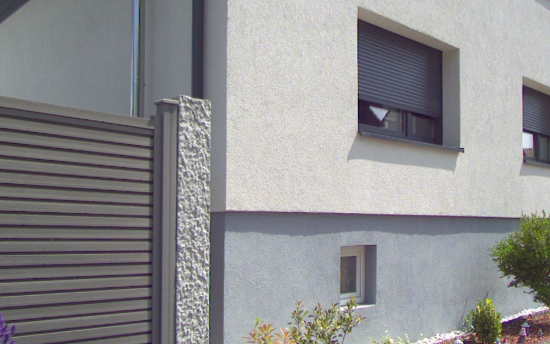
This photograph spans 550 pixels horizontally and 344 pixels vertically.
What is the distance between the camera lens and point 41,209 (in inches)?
115

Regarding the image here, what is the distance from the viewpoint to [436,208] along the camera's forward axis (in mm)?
6530

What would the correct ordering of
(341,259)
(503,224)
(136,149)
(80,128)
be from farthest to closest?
1. (503,224)
2. (341,259)
3. (136,149)
4. (80,128)

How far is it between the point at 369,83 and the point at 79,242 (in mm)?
3971

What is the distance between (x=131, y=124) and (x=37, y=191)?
667 mm

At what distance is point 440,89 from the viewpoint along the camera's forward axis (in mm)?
7191

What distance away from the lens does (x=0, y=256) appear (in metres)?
2.75

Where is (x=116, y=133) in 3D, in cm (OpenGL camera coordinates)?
(-90, 21, -323)

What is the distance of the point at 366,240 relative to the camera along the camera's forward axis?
18.6 ft

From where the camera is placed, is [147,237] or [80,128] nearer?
[80,128]

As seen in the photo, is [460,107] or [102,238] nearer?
[102,238]

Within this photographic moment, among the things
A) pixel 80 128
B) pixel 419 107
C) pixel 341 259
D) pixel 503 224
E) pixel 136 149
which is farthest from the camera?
pixel 503 224

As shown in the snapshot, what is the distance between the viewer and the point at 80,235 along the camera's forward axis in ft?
9.97

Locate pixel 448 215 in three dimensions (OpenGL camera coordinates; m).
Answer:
(2.07, -0.51, -6.75)

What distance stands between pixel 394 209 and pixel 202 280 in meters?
2.37

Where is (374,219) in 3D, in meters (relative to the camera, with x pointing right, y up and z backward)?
(1.02, -0.48, -5.77)

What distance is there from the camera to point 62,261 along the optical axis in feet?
9.76

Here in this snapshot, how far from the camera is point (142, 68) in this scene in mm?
5215

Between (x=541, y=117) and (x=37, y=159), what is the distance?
27.9ft

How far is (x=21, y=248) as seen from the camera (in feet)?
9.32

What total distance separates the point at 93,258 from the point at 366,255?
3443 millimetres

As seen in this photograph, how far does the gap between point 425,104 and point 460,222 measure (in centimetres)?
145

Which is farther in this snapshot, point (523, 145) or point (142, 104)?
point (523, 145)
